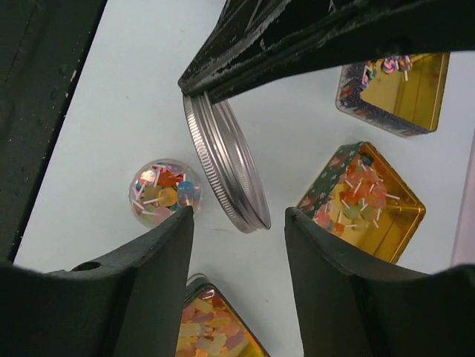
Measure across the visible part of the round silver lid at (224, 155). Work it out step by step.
Physical size ≈ 6.5 cm
Opposite edges: (200, 95), (254, 230)
Apparent size = √((254 - 200)² + (230 - 95)²) = 145 px
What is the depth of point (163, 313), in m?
0.098
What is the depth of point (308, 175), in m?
0.454
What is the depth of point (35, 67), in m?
0.332
